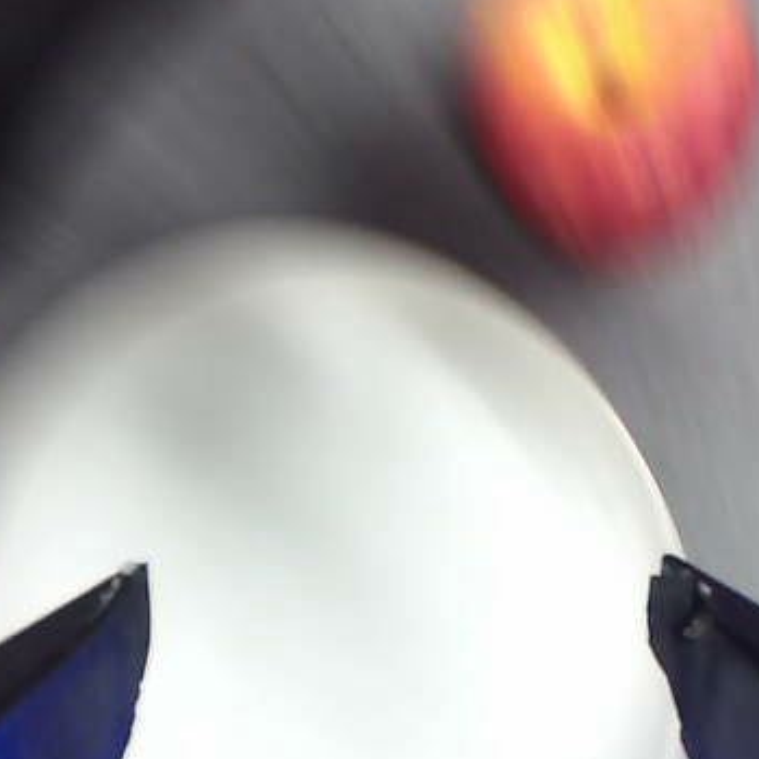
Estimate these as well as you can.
> tcp to the apple at <616, 66> along the approach axis, how far
a: 8 cm
b: 33 cm
c: 21 cm
d: 13 cm
d
> How far to the left or right of where the gripper is pointing is the apple at <616, 66>?
a: right by 5 cm
b: left by 5 cm
a
> Give the along-axis distance from the fingertip plane to the cream plate at <304, 567>.
a: 7 cm
b: 14 cm
b
> For the next grasp on the cream plate at <304, 567>, shift left or shift right?
a: right
b: left
b
